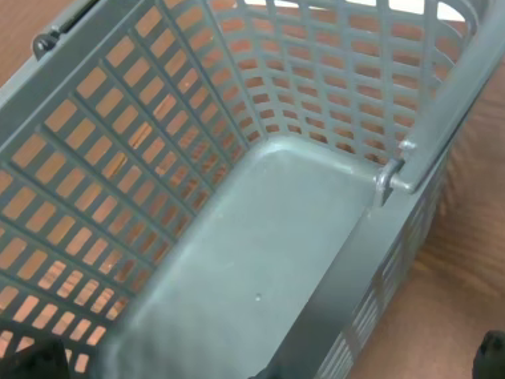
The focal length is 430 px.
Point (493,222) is 0 millimetres above the table.
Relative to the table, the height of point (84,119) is 222 millimetres.
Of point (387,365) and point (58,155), point (387,365) is lower.
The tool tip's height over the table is 341 millimetres.
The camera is 435 millimetres above the table.
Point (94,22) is 272 millimetres above the table.
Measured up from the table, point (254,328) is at 24 millimetres.
